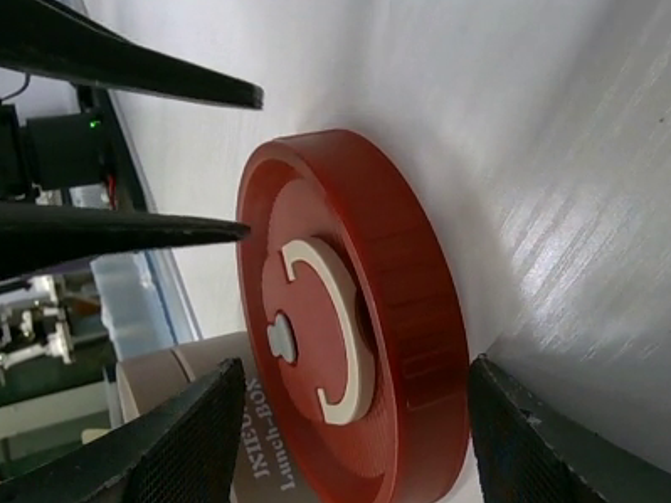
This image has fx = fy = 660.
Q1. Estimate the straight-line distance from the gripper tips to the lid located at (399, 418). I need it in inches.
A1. 0.6 inches

